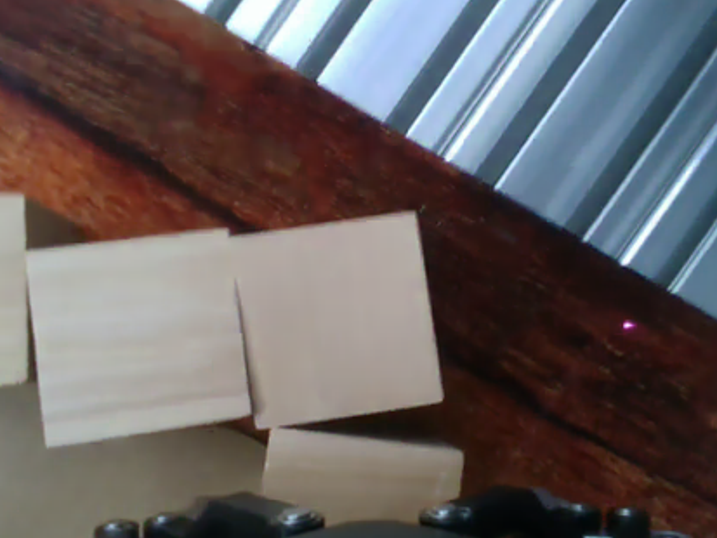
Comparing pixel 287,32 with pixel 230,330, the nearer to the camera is pixel 230,330.
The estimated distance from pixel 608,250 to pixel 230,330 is 151 mm.
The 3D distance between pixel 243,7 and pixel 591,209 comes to 153 mm.
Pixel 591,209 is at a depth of 300 mm.
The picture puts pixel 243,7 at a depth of 300 mm.
